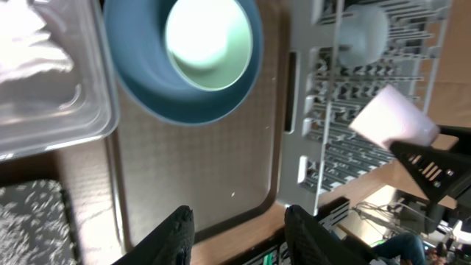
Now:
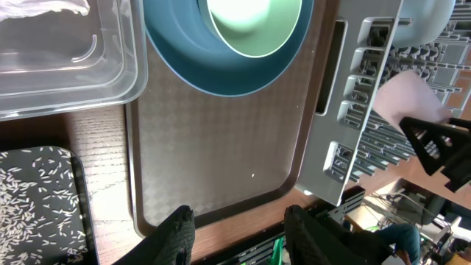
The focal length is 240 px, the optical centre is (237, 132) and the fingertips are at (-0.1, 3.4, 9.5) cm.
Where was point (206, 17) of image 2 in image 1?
[169, 62]
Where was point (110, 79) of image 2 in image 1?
[91, 120]
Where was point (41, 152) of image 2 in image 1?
[34, 187]
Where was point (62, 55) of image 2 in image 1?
[52, 103]
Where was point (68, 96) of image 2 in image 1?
[55, 137]
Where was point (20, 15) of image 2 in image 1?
[17, 77]
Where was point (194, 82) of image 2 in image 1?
[167, 116]
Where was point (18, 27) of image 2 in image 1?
[15, 86]
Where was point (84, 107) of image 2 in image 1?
[69, 144]
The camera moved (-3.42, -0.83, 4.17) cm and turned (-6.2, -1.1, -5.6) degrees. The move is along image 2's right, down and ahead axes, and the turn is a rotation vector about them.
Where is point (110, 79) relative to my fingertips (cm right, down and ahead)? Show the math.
Same point in image 1: (91, 120)
Lens distortion: small, but the parallax is too slight for a reliable depth
Estimated depth ≈ 16.7 cm
Right of the camera = (x − centre x) × depth ÷ focal length = (110 − 237) × 16.7 ÷ 240 = -8.8 cm
Down from the camera = (y − centre y) × depth ÷ focal length = (79 − 132) × 16.7 ÷ 240 = -3.7 cm
From the fingertips = (right, down, depth) − fingertips = (-8.8, -3.7, 16.7) − (-0.1, 3.4, 9.5) = (-8.7, -7.1, 7.2) cm
If I closed now, would that point be between the fingertips? no
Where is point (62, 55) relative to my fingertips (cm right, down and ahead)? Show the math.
Same point in image 1: (52, 103)
Lens distortion: small
With the camera's turn undone = (52, 103) rotated by (6.2, 1.1, 5.6) degrees = (60, 59)
Parallax in y = 59 − 55 = 4 px, too small to triangulate
Estimated depth ≈ 20.6 cm
Right of the camera ≈ -15.2 cm
Down from the camera ≈ -6.7 cm
From the fingertips = (right, down, depth) − fingertips = (-15.2, -6.7, 20.6) − (-0.1, 3.4, 9.5) = (-15.1, -10.1, 11.1) cm
If I closed now, would that point be between the fingertips? no
